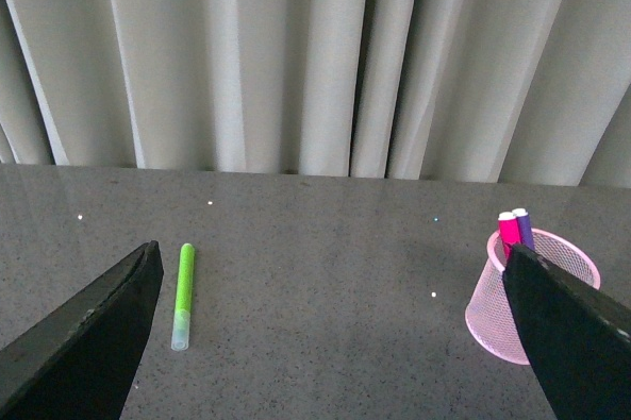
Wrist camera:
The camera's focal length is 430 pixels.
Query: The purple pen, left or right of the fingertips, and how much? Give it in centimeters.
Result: right: 19.6
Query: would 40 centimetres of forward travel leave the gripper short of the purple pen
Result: No
